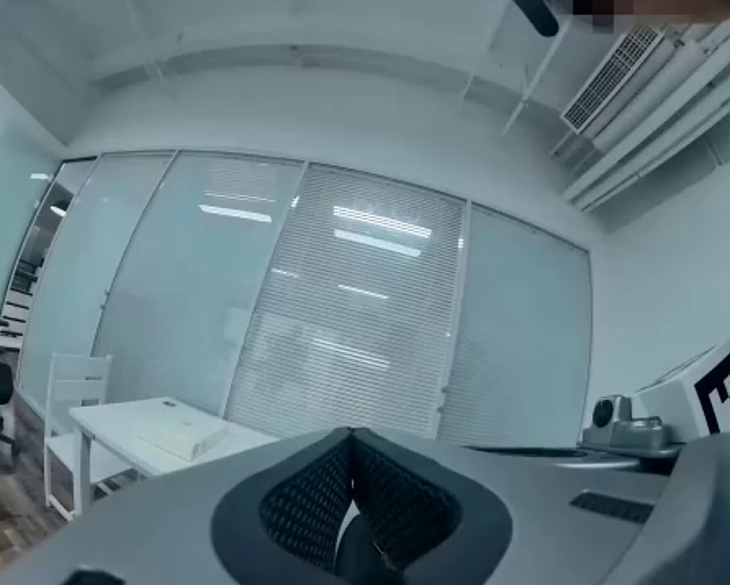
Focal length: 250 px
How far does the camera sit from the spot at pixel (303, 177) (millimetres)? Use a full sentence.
From where the picture was taken, the spot at pixel (303, 177) is about 1488 millimetres away.
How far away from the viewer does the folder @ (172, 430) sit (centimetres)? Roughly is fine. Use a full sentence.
The distance between the lens and the folder @ (172, 430) is 64 centimetres.
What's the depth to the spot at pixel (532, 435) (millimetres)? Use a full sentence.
The spot at pixel (532, 435) lies at roughly 1158 millimetres from the camera.
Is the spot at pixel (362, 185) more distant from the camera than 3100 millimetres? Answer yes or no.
no
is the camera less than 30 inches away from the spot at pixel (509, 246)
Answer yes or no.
no
